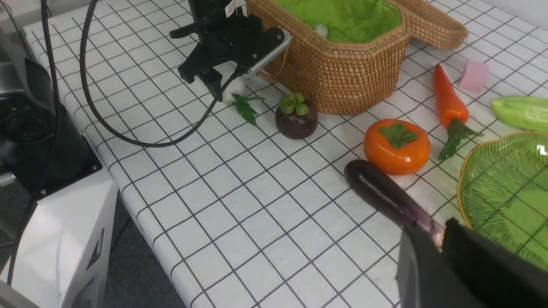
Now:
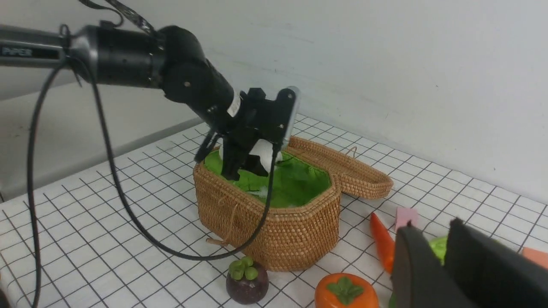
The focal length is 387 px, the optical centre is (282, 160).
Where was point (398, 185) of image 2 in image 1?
[471, 38]
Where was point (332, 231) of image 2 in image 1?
[391, 77]
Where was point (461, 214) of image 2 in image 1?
[537, 77]
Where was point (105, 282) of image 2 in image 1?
[156, 103]
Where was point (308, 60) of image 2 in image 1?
out of view
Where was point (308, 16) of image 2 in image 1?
out of view
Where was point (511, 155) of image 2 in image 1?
out of view
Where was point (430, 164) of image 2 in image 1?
[514, 18]
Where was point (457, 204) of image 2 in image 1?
[535, 65]
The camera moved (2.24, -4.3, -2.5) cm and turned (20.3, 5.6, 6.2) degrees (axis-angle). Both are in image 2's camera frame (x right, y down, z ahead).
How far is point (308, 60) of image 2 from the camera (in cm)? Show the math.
In image 1: out of view, so can't triangulate
Estimated depth ≈ 109.2 cm
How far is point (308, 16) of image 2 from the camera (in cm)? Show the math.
In image 1: out of view, so can't triangulate
Estimated depth ≈ 103.0 cm
